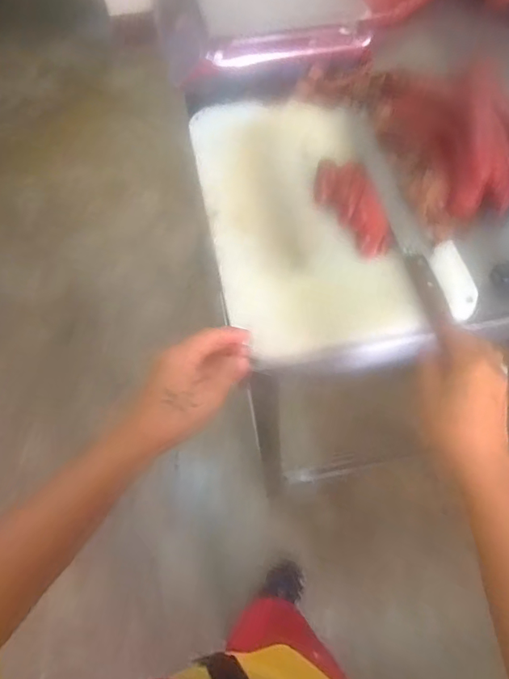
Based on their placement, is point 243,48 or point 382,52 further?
point 382,52

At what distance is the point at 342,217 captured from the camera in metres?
0.62

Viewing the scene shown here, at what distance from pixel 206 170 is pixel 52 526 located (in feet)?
1.70

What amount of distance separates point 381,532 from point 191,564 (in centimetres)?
49.1

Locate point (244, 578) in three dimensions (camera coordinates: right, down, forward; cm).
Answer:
(-2.5, 58.6, 117.6)

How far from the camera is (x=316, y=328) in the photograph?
57.6 centimetres

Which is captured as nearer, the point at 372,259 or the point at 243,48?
the point at 372,259

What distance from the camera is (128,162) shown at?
195.4 cm

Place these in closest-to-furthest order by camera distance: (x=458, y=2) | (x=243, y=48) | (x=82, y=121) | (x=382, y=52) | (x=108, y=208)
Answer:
(x=243, y=48) < (x=458, y=2) < (x=382, y=52) < (x=108, y=208) < (x=82, y=121)

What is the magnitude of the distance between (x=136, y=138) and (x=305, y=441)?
1488 mm

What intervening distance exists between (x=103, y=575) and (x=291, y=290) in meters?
0.97

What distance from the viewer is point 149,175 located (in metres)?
1.90

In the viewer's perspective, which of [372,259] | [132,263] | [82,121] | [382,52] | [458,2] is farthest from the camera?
[82,121]

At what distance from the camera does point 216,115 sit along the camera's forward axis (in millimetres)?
750

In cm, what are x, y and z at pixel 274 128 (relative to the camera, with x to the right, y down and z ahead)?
(3.0, -32.5, 73.6)

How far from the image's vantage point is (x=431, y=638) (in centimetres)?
111.4

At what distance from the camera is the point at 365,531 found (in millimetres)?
1238

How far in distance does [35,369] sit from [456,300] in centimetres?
130.4

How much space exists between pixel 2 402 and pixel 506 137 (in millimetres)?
1420

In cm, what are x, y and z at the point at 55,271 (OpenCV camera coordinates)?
(-71.5, -24.5, 171.9)

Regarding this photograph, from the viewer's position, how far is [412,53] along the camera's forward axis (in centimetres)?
109.7

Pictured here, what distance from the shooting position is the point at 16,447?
142.2 centimetres
